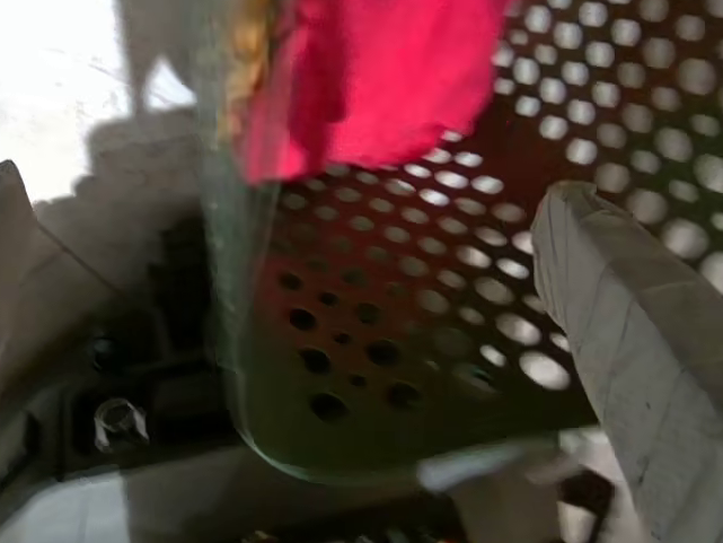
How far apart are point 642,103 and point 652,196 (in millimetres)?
47

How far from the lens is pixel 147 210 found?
0.572 meters

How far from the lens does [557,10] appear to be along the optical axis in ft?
1.422

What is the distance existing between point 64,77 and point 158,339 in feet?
0.667

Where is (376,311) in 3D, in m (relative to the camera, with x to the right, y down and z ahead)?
(0.006, 0.021, 0.392)

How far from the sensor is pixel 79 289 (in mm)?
594

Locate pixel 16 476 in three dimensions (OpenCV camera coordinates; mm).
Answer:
(-195, 118, 389)

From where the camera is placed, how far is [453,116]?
1.594ft

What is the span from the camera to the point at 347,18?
429 mm

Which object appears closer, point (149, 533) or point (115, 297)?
point (149, 533)

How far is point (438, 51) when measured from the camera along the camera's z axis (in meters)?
0.461

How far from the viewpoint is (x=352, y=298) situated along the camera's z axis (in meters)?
0.395

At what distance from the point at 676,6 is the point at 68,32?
366 millimetres

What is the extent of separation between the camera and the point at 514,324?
1.285 ft

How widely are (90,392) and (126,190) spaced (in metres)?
0.195

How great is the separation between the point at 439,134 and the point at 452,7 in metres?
0.081

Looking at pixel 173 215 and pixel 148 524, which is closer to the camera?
pixel 148 524

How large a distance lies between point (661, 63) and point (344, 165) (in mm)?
188

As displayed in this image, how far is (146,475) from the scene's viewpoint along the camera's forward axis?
1.285 feet

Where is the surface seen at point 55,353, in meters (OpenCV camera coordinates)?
(-0.275, 0.075, 0.624)
